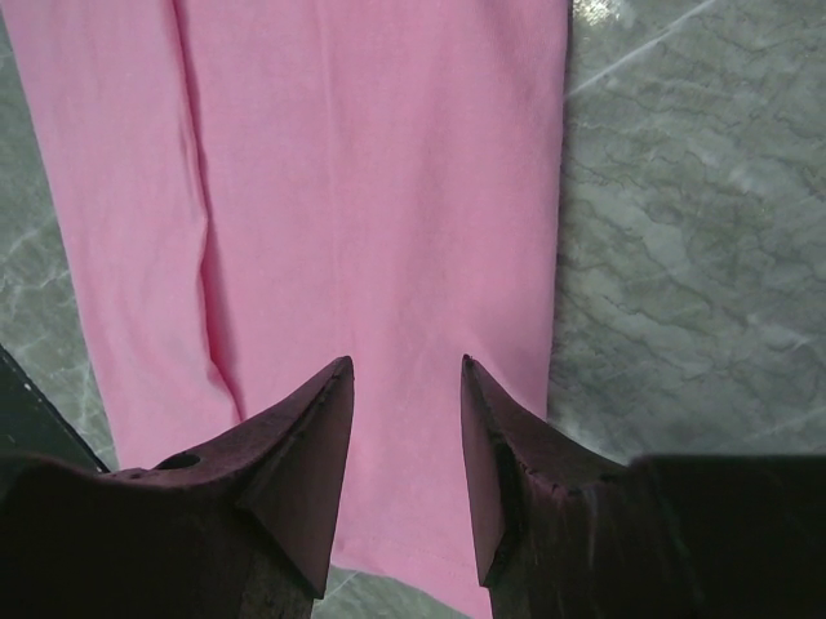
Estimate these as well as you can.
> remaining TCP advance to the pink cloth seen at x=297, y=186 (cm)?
8.6 cm forward.
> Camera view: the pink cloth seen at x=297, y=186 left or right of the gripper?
For the pink cloth seen at x=297, y=186, it's left.
